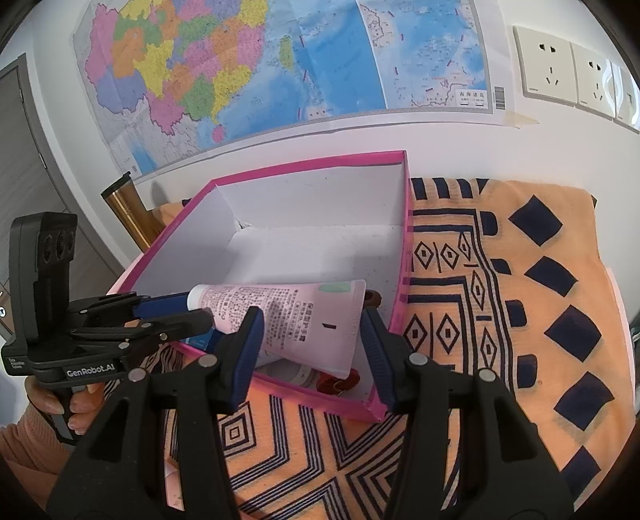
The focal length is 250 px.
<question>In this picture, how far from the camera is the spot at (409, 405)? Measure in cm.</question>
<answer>6.2 cm</answer>
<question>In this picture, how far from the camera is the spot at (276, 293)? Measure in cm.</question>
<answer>14.5 cm</answer>
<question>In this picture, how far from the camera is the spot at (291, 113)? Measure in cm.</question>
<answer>30.0 cm</answer>
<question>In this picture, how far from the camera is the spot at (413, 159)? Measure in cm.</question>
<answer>28.1 cm</answer>
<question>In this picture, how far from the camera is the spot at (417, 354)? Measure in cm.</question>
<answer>7.7 cm</answer>
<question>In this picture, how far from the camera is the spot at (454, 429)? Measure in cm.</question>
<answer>13.0 cm</answer>
